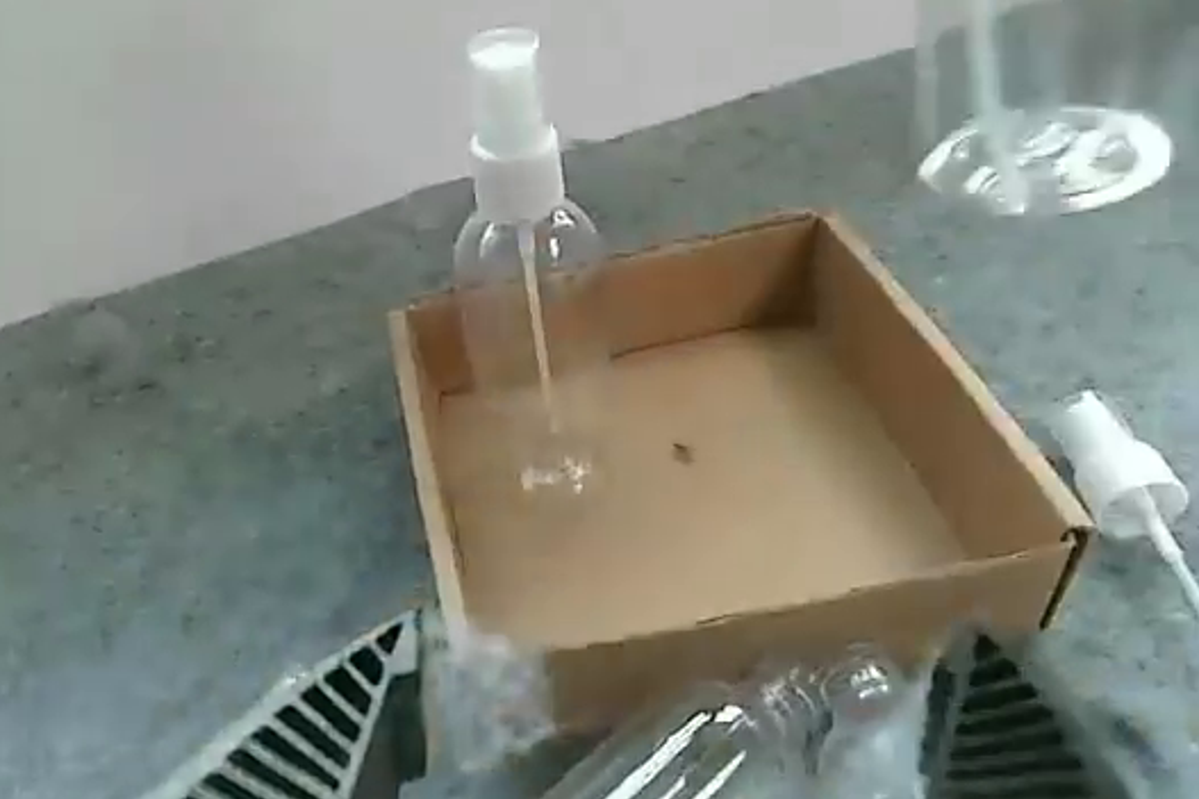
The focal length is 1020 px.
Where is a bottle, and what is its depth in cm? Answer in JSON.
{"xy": [531, 251], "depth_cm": 26.8}
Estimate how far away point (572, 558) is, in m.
0.309
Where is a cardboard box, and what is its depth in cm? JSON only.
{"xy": [854, 495], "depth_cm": 31.0}
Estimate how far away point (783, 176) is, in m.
0.443
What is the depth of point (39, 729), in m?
0.295
